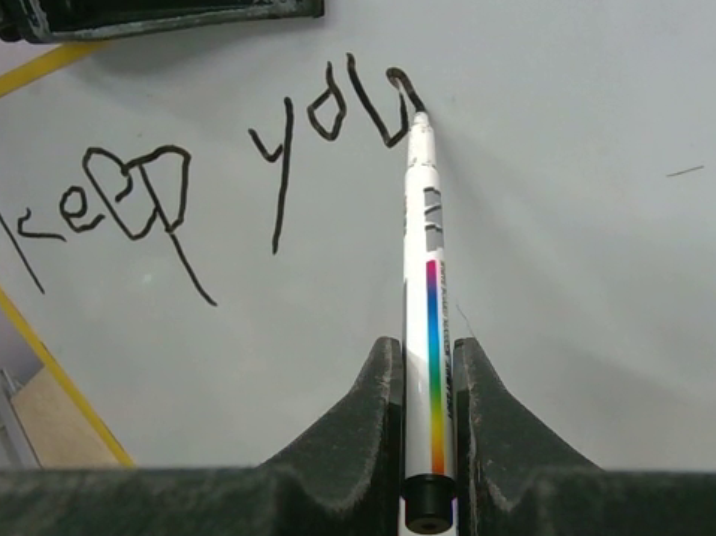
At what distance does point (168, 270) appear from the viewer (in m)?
0.271

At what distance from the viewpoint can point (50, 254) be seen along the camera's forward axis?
0.941 ft

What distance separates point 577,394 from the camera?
237mm

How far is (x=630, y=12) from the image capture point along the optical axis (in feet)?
0.569

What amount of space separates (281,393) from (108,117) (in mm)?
128

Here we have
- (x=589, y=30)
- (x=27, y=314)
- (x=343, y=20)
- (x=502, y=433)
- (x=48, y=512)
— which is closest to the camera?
(x=48, y=512)

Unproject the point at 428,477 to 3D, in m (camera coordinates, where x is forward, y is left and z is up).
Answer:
(0.116, -0.013, -0.038)

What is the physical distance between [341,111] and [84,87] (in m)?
0.095

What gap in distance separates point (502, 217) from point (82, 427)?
0.476 m

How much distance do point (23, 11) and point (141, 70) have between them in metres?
0.039

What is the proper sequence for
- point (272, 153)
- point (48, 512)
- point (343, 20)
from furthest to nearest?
point (272, 153)
point (343, 20)
point (48, 512)

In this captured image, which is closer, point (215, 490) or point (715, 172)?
point (215, 490)

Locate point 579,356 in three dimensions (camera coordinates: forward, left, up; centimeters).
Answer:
(22.9, -8.1, -3.2)

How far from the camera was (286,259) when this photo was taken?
250mm

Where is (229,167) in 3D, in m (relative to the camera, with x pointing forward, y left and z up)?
(0.239, 0.045, 0.035)

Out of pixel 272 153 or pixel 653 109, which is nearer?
pixel 653 109

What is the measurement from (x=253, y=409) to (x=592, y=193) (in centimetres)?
17.7

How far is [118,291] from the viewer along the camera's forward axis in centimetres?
28.5

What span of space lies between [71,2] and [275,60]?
61mm

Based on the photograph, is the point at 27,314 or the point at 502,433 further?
the point at 27,314

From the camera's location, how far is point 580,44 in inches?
7.15

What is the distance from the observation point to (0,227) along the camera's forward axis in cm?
28.7

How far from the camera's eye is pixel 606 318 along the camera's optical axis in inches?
8.60
